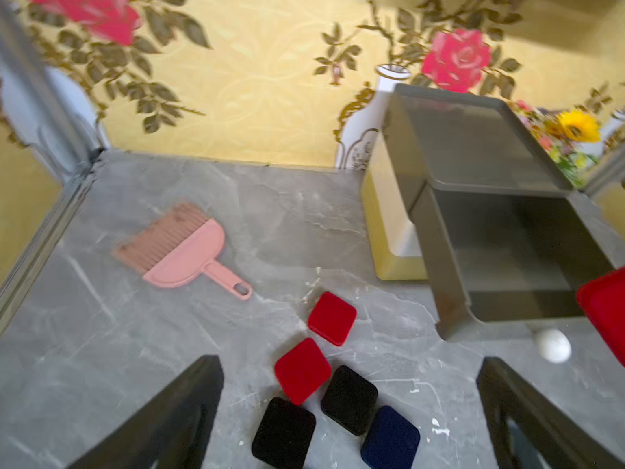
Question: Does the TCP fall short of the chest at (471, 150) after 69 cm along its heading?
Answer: No

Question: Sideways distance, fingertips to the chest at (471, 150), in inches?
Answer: right: 6.4

